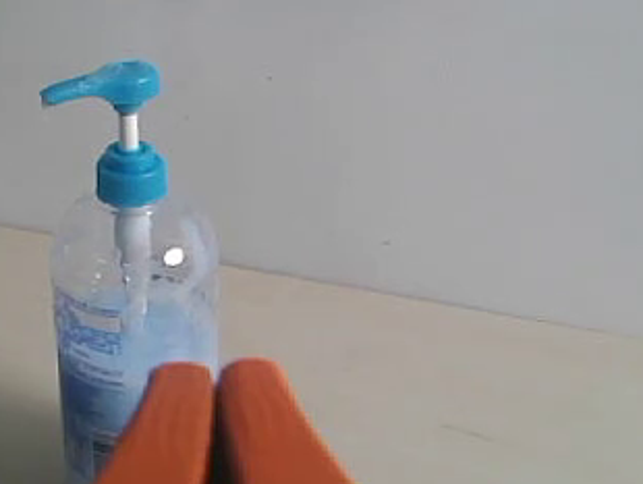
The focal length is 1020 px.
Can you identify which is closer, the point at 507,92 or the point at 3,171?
the point at 507,92

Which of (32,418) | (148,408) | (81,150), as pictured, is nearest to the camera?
(148,408)

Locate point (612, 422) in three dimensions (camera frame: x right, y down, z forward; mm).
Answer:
(181, 112, 688)

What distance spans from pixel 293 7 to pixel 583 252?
0.266 meters

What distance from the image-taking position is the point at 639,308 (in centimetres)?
76.0

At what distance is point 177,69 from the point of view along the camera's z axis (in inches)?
29.65

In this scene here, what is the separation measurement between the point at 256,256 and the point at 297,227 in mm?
47

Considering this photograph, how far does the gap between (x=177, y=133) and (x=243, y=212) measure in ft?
0.268

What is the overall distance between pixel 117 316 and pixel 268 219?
1.013 ft

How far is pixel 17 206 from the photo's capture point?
33.81 inches

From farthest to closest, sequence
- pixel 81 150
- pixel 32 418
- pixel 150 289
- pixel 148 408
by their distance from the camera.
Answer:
pixel 81 150 > pixel 32 418 > pixel 150 289 > pixel 148 408

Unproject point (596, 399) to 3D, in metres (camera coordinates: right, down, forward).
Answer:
(0.177, 0.101, 0.708)

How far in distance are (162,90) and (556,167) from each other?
0.290 metres

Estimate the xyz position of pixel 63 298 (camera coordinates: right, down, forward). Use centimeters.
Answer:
(-13.2, 2.9, 51.6)

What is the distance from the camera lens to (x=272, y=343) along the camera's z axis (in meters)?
0.743

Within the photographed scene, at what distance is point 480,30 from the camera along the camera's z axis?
683 millimetres

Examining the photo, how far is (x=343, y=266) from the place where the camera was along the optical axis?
0.806m

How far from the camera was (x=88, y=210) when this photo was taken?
20.36 inches

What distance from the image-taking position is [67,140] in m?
0.811

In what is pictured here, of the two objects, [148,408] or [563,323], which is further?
[563,323]

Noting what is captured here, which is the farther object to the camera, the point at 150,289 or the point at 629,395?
the point at 629,395

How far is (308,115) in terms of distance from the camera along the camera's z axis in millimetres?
746
